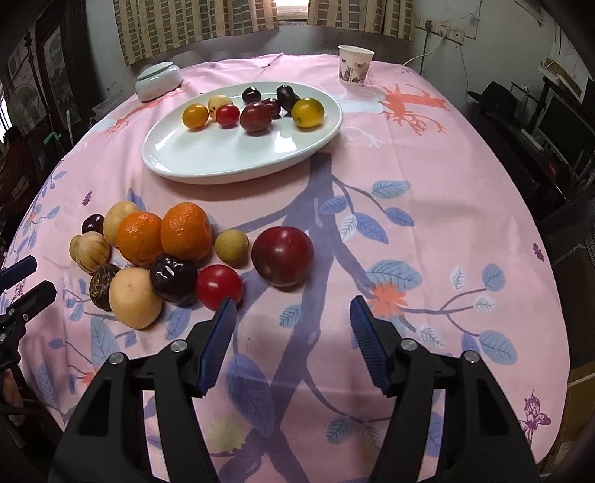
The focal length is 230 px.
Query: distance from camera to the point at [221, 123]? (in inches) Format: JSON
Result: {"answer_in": 10.4}
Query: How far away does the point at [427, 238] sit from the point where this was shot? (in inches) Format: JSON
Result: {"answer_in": 6.7}
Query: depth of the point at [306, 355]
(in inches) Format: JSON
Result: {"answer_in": 5.1}
